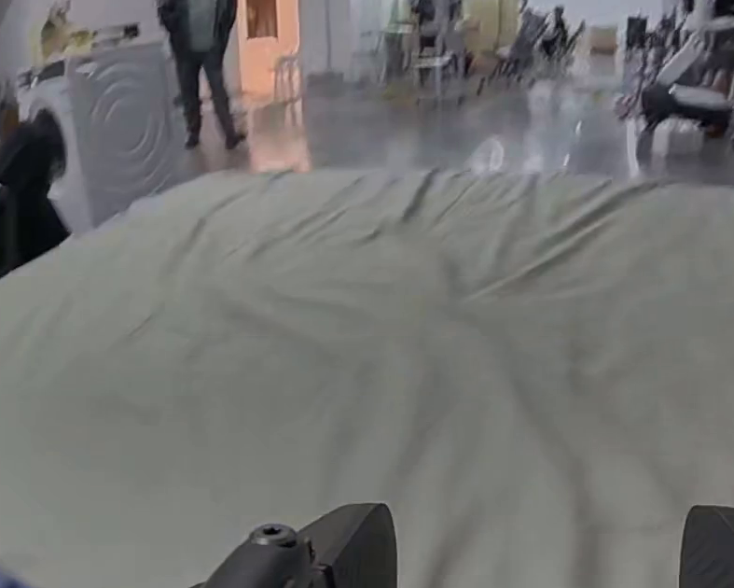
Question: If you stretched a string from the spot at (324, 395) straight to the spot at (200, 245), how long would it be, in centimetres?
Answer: 43.1

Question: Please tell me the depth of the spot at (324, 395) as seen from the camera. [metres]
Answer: 0.426

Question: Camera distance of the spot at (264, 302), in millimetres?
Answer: 582

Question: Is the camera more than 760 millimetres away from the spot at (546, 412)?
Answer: no

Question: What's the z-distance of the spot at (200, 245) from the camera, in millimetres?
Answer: 771

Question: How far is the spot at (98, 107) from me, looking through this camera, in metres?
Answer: 2.185

